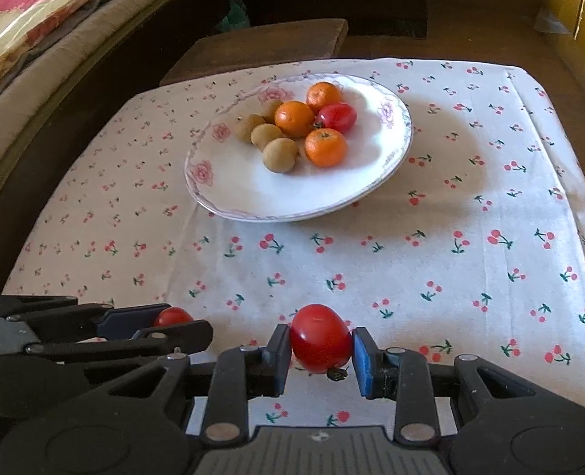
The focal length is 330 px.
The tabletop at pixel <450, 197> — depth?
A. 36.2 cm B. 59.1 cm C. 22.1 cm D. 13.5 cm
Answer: C. 22.1 cm
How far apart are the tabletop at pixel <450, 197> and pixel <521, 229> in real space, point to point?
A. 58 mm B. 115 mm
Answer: A. 58 mm
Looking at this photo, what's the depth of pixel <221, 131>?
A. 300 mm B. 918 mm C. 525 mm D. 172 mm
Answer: A. 300 mm
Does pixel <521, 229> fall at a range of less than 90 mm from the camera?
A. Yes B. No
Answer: B. No
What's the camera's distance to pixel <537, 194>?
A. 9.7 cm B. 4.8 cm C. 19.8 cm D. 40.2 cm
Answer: C. 19.8 cm
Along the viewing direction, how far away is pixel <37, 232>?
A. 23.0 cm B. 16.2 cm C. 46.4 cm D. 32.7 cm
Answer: D. 32.7 cm
